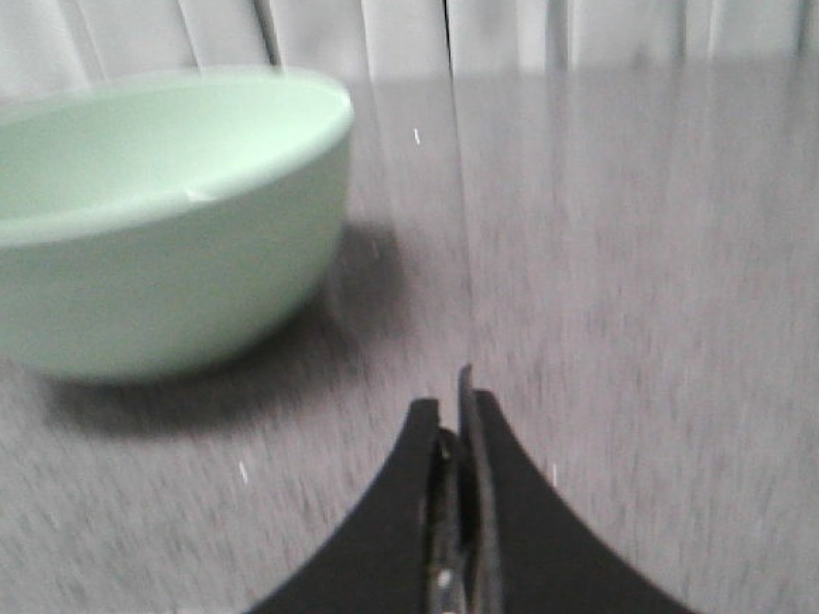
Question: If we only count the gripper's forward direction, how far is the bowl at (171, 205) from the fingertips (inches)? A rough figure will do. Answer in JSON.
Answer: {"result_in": 5}

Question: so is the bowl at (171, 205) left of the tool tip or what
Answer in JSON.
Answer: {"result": true}

